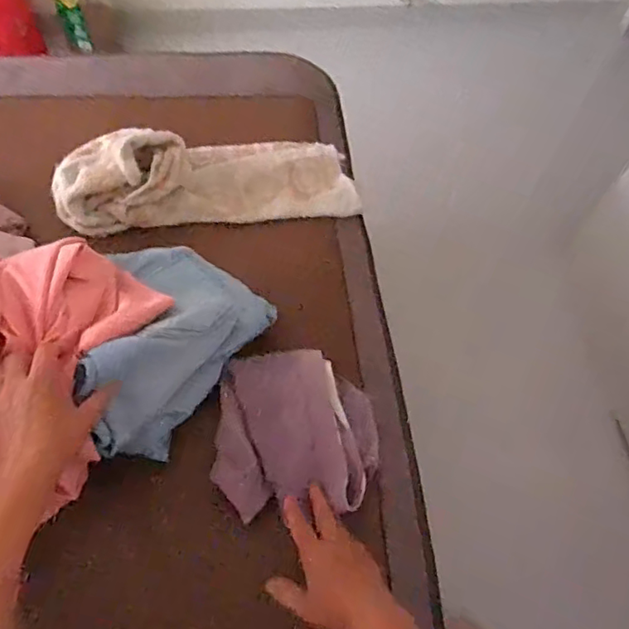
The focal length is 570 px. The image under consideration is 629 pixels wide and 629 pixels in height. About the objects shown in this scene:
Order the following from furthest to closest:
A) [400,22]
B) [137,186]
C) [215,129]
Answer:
[400,22] > [215,129] > [137,186]

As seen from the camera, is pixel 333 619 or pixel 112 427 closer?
pixel 333 619

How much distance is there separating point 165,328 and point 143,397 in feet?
0.232

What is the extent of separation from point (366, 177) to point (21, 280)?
5.816 ft

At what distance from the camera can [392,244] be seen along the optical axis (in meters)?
2.175

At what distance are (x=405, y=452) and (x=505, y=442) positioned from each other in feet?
3.614

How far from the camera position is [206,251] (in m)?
0.745

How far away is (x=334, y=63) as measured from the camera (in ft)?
6.722

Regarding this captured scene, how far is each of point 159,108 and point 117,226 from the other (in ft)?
1.012

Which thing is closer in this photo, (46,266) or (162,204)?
(46,266)

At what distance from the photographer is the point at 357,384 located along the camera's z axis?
0.679 meters

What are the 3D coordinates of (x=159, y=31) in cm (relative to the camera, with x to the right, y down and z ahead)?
(-51.7, -94.6, 191.8)

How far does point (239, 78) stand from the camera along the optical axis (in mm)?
930

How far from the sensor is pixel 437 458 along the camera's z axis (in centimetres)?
199.5

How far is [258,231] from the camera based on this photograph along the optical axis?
0.773m

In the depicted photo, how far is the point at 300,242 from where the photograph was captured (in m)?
0.771

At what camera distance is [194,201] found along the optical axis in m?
0.769

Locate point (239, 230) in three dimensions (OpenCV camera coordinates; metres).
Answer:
(-0.101, -0.112, 0.768)

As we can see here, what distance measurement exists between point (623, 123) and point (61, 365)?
1.681 metres

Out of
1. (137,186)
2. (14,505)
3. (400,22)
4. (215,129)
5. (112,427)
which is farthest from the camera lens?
(400,22)

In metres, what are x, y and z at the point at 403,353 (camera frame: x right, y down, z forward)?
(0.324, 0.142, 2.094)

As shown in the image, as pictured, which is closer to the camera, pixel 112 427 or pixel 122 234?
pixel 112 427

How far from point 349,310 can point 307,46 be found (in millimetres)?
1607
